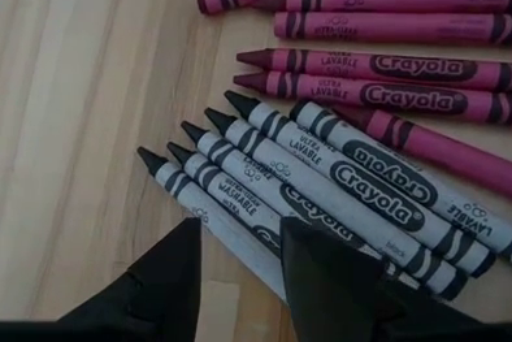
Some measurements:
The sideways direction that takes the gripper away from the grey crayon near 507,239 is left.
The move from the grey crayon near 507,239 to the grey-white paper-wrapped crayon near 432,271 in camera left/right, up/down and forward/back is 1.8 centimeters left, 0.9 centimeters down and 0.3 centimeters forward.
